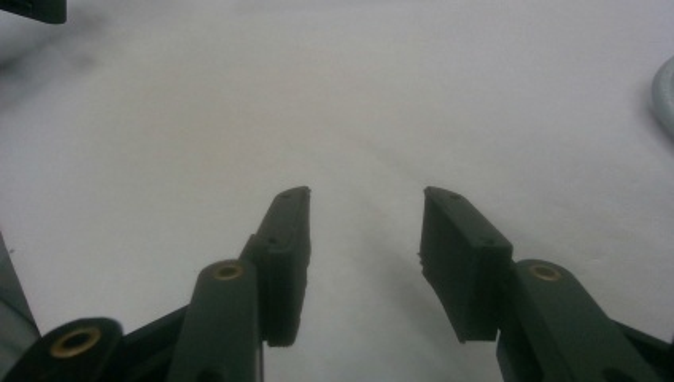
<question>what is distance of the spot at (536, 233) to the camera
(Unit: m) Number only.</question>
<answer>0.133</answer>
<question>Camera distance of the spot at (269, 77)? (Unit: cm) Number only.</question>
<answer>21.4</answer>
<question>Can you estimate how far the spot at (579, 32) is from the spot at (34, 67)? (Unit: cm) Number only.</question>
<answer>39.1</answer>
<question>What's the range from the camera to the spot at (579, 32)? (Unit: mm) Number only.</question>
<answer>180</answer>
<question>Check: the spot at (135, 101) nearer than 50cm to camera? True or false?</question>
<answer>true</answer>
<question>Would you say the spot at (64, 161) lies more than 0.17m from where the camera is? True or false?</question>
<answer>true</answer>
